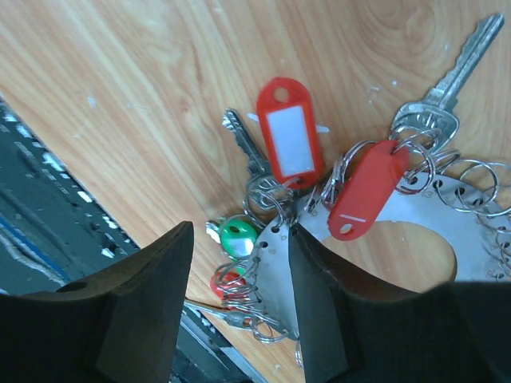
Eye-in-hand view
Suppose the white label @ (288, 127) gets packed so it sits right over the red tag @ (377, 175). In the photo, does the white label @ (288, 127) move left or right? right
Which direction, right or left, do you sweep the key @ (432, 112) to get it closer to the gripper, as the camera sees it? left
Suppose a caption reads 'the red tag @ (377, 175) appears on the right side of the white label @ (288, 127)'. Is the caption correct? yes
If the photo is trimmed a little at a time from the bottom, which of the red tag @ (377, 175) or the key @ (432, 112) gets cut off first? the red tag
